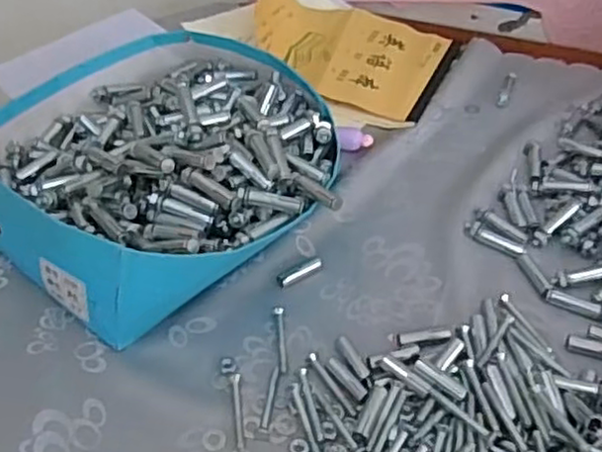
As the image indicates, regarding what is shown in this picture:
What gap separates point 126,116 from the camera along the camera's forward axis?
0.61m

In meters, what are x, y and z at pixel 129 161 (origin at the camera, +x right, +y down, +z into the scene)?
(-0.140, -0.052, 0.564)

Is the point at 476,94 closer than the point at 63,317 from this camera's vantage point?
No

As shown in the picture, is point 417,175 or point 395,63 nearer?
point 417,175

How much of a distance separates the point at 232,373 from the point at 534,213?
1.016 ft

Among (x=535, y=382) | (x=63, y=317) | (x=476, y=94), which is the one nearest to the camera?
(x=535, y=382)

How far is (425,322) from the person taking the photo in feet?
1.82

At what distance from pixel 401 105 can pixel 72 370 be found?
0.42m

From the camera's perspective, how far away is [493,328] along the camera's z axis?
1.780ft

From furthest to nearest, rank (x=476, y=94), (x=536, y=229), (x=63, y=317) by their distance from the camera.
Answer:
(x=476, y=94) → (x=536, y=229) → (x=63, y=317)

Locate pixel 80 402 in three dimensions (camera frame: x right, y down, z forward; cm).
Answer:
(-16.0, 12.7, 50.4)

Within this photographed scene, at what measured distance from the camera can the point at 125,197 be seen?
55.6 centimetres

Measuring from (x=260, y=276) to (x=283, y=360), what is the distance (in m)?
0.08

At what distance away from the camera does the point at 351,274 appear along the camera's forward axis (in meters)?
0.59

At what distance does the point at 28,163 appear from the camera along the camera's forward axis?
0.61m

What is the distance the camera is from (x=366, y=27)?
2.761ft

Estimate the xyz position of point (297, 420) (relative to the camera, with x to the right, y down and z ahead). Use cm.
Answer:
(-0.3, 13.6, 49.2)

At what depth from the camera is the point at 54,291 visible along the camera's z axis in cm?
53.8

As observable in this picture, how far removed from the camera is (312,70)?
0.79 metres

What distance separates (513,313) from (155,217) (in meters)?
0.29

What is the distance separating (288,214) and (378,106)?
0.25m

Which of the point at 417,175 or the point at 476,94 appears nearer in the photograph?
the point at 417,175

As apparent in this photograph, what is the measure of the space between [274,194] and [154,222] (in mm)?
95
